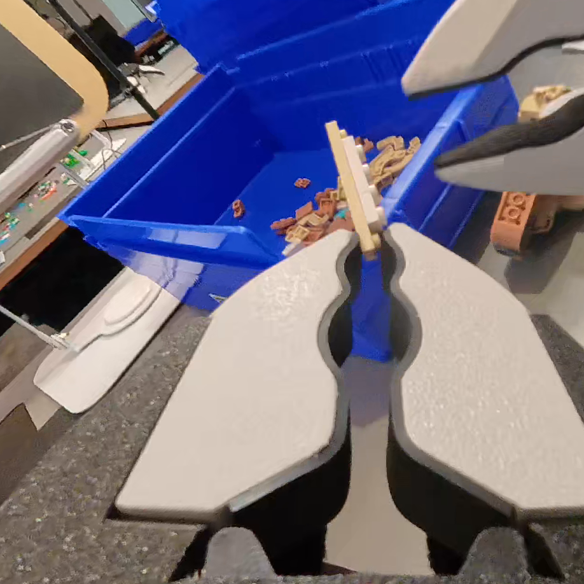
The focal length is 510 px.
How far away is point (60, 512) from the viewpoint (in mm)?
70

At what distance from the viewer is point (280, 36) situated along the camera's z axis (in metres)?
0.45

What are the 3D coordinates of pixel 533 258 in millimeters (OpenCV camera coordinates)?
(145, -21, 284)

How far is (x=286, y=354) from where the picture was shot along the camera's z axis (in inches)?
3.48

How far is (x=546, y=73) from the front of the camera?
39.8cm

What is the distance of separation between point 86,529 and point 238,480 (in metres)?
0.02

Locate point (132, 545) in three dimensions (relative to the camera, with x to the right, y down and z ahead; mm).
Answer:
(-18, 29, 65)

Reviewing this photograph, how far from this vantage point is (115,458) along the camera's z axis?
0.07 m

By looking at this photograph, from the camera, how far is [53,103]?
1.796 feet

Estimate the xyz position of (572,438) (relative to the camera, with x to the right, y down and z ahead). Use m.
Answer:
(0.040, 0.021, 0.068)

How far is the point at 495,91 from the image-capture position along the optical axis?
0.30m

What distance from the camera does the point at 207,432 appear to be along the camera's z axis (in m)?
0.08

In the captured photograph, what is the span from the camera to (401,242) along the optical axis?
0.375 feet
